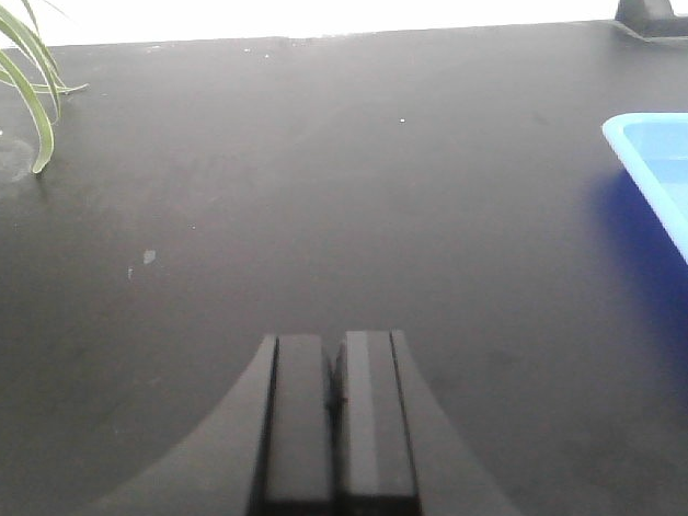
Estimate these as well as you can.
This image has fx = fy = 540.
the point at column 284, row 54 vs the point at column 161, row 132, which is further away the point at column 284, row 54
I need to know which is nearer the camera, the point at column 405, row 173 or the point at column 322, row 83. the point at column 405, row 173
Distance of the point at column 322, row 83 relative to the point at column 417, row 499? 57.4 cm
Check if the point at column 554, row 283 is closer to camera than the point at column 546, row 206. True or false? true
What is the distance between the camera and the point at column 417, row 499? 7.1 cm
